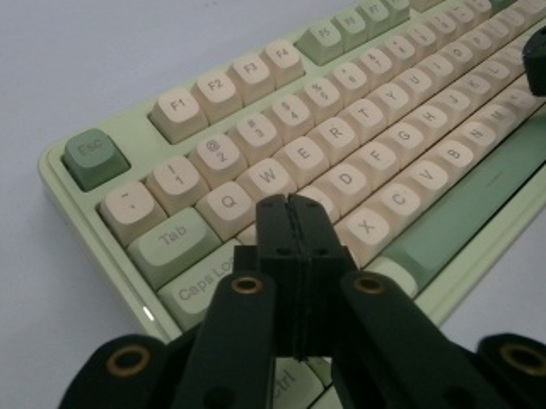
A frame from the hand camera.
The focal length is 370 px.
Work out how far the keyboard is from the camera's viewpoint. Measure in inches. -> ~6.4 inches.
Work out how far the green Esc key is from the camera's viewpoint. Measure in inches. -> ~5.2 inches.
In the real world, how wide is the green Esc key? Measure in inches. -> ~0.7 inches.
